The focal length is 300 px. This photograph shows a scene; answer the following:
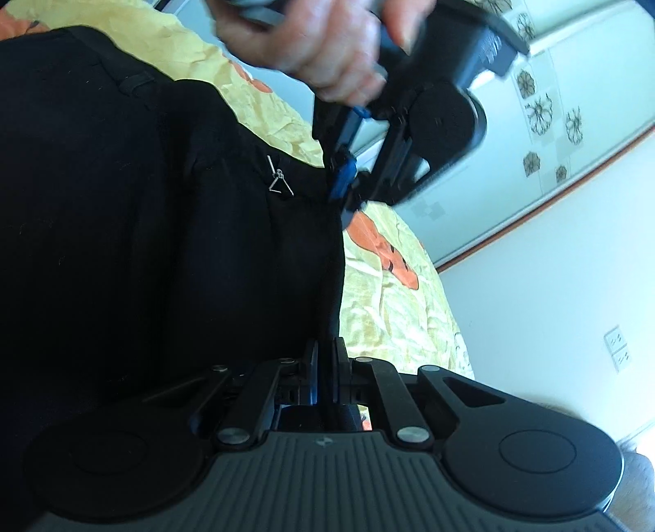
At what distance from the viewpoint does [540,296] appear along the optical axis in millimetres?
1213

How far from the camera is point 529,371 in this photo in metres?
1.11

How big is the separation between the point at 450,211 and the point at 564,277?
2.327 ft

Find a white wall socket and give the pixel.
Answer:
[618, 348]

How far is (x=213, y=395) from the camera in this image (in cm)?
7.0

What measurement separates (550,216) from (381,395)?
1.60 m

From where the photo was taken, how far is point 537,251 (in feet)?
4.26

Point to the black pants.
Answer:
[143, 229]

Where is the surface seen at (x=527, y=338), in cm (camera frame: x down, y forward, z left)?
(29.8, 118.5, -95.2)

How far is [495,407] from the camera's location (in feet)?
0.20

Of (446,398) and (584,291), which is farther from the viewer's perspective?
(584,291)

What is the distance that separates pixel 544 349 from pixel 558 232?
614mm

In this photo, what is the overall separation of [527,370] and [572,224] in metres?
0.79

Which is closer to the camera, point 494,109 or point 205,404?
point 205,404

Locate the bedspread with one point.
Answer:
[393,311]

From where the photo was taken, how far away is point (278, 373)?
8.8 cm

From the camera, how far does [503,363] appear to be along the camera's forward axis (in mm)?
1218

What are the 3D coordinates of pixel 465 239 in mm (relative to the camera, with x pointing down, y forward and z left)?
(-159, 1283, -640)

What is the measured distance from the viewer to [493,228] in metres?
1.24

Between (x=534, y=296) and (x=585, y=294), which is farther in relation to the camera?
(x=534, y=296)
